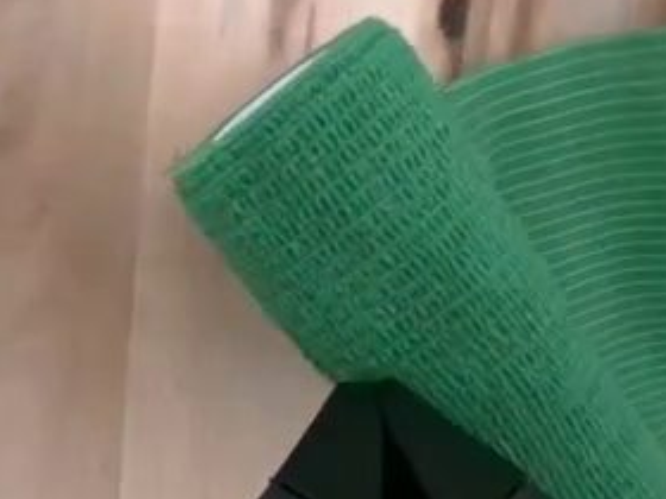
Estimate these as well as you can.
(1) Locate the roll and estimate the distance from the camera (centimetres).
Solution: (x=419, y=253), 10.5 cm
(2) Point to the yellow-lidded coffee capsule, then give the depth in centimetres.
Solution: I can't see the yellow-lidded coffee capsule here.
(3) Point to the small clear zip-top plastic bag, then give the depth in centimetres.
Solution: I can't see the small clear zip-top plastic bag here.
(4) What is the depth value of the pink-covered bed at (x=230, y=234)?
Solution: The camera can't see the pink-covered bed from here.
